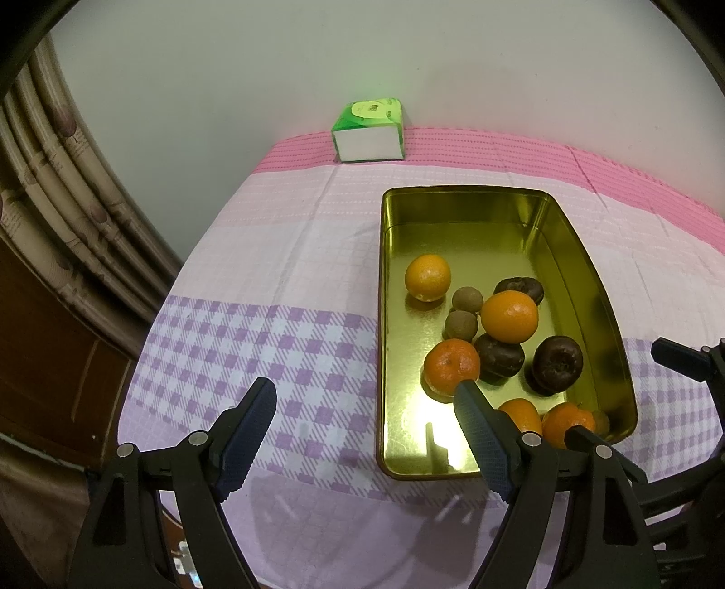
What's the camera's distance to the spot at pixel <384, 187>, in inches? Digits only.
12.4
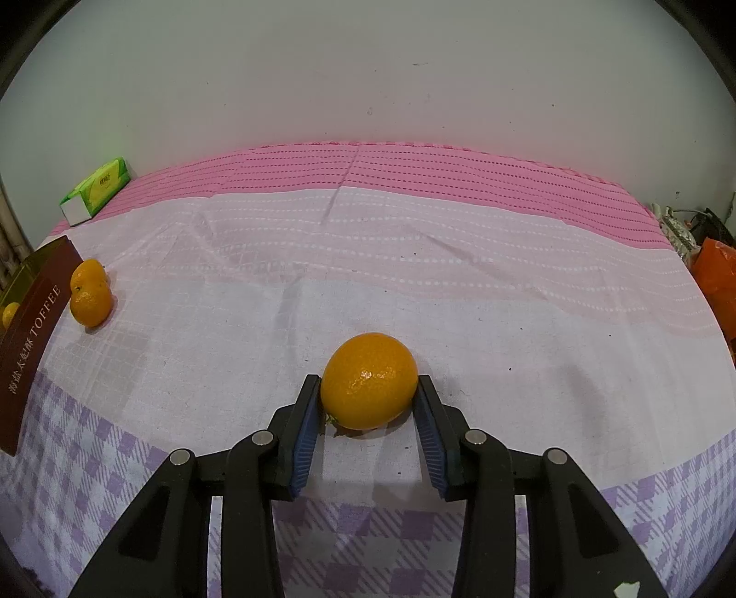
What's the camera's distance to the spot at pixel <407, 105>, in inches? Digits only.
11.2
